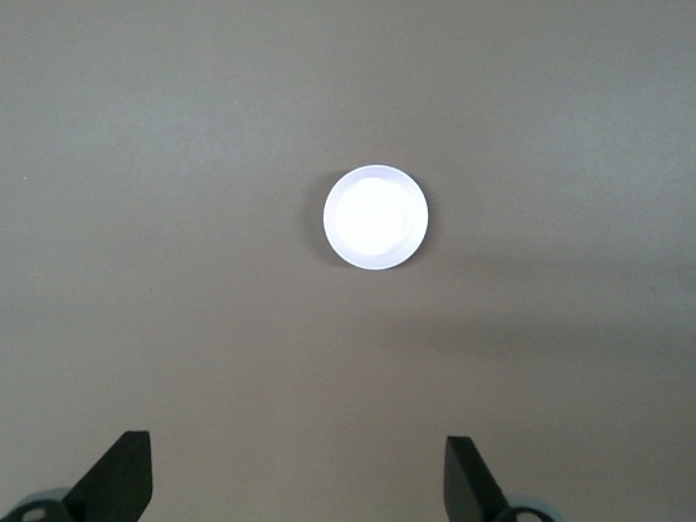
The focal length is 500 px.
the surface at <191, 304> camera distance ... 24.9 inches.
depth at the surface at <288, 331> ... 25.0 inches.
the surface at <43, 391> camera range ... 25.5 inches.
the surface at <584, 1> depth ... 22.9 inches.
